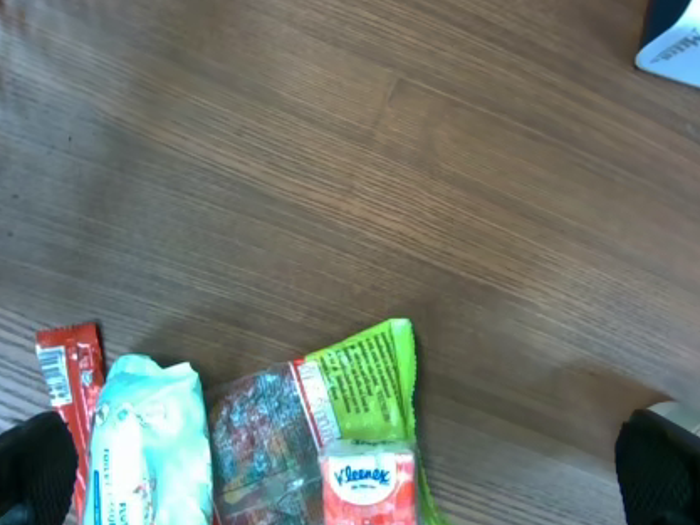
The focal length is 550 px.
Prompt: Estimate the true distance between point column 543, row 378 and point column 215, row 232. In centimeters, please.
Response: 23.6

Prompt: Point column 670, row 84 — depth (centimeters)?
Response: 38.5

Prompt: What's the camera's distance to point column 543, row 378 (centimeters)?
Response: 36.9

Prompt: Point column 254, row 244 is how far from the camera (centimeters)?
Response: 33.4

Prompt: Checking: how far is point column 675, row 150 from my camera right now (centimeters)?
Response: 38.7

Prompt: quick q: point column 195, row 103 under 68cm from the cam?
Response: yes

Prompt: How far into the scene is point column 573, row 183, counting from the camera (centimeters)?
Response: 37.2

